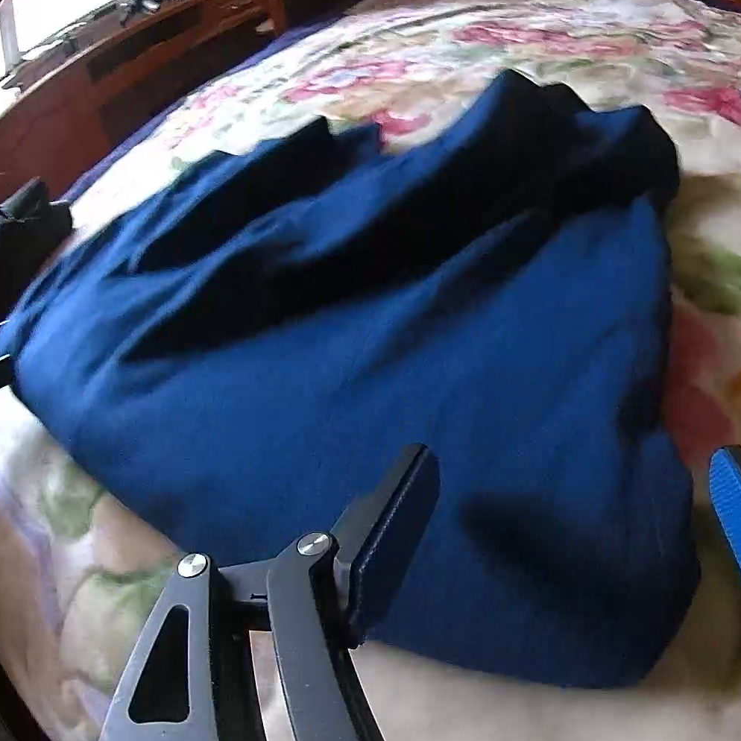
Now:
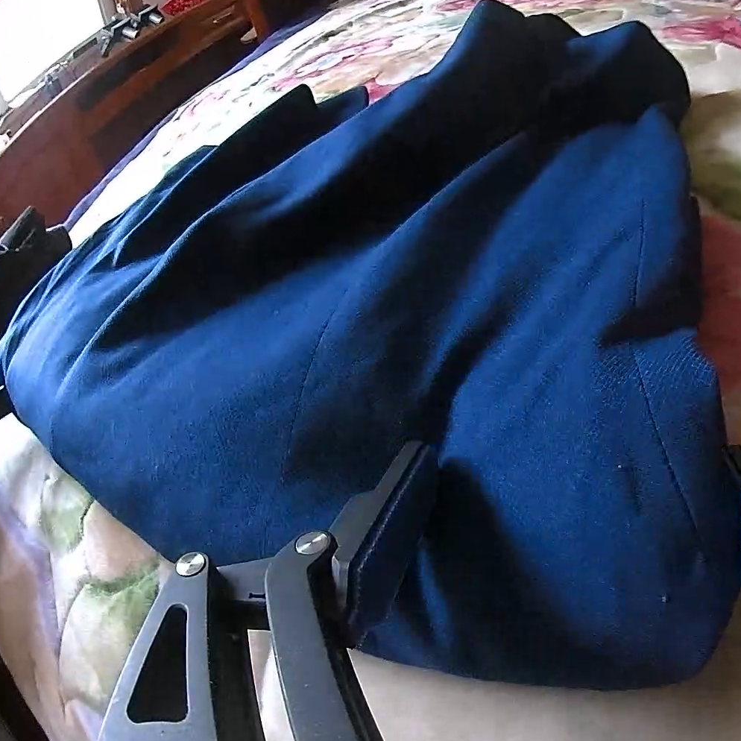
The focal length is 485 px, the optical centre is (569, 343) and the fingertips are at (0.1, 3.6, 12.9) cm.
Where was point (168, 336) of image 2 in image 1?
[195, 359]
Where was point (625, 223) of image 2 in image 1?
[607, 316]
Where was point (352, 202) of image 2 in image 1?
[369, 258]
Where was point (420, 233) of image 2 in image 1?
[430, 301]
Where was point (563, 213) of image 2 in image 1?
[557, 298]
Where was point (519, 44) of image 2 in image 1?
[532, 116]
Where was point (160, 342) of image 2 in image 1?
[187, 363]
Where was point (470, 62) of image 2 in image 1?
[486, 136]
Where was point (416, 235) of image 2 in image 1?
[427, 302]
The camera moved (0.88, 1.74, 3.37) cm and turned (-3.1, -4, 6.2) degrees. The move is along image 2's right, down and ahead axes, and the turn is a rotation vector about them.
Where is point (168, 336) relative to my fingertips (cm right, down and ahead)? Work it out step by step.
In image 1: (195, 359)
Lens distortion: too large to triangulate
Estimated depth ≈ 15.3 cm
Right of the camera ≈ -17.1 cm
Down from the camera ≈ -0.3 cm
From the fingertips = (right, down, depth) - fingertips = (-17.1, -0.3, 15.3) - (0.1, 3.6, 12.9) = (-17.2, -3.9, 2.4) cm
Between the fingers? no
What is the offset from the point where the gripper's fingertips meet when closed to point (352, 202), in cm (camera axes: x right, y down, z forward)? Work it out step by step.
In image 1: (369, 258)
Lens distortion: too large to triangulate
Estimated depth ≈ 18.8 cm
Right of the camera ≈ -9.4 cm
Down from the camera ≈ -6.1 cm
From the fingertips = (right, down, depth) - fingertips = (-9.4, -6.1, 18.8) - (0.1, 3.6, 12.9) = (-9.5, -9.7, 5.9) cm
Between the fingers? no
